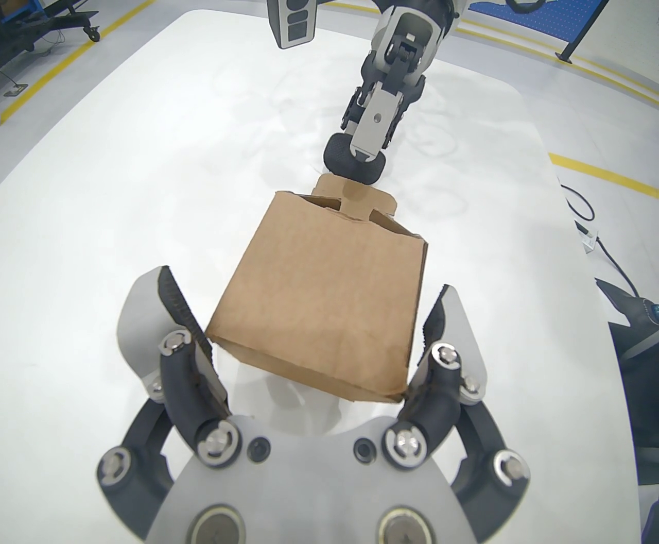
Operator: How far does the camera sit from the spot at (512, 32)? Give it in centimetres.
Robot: Close to 210.7 centimetres.
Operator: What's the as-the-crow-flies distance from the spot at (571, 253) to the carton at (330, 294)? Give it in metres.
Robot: I get 0.304 metres.
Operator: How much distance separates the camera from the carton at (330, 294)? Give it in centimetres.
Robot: About 10.0 centimetres from the camera.
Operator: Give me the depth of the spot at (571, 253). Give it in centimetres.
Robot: 24.4 centimetres, roughly.
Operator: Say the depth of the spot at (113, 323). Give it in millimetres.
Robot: About 162 millimetres.
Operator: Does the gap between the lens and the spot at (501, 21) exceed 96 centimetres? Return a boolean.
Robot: True
